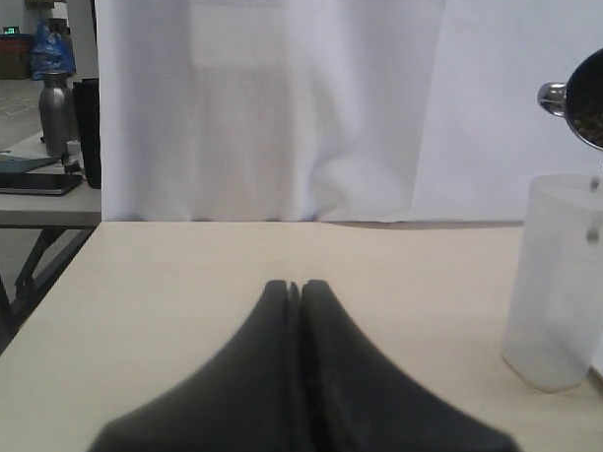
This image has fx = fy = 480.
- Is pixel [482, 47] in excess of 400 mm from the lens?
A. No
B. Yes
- B.
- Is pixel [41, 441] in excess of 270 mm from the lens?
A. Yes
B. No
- A.
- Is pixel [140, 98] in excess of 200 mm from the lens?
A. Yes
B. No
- A.
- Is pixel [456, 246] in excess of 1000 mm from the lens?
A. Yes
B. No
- B.
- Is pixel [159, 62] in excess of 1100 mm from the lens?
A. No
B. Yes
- A.
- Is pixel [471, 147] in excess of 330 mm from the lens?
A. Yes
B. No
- A.
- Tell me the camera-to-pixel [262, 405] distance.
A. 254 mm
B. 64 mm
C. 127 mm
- B.
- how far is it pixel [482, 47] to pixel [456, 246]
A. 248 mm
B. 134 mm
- A.
